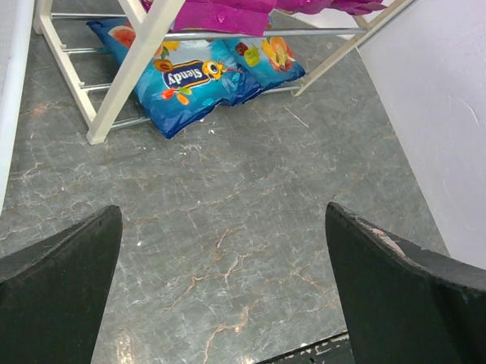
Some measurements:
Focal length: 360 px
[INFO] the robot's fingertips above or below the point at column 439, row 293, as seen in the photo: above
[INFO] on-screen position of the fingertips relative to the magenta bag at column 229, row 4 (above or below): below
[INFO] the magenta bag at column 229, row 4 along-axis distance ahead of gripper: 247 millimetres
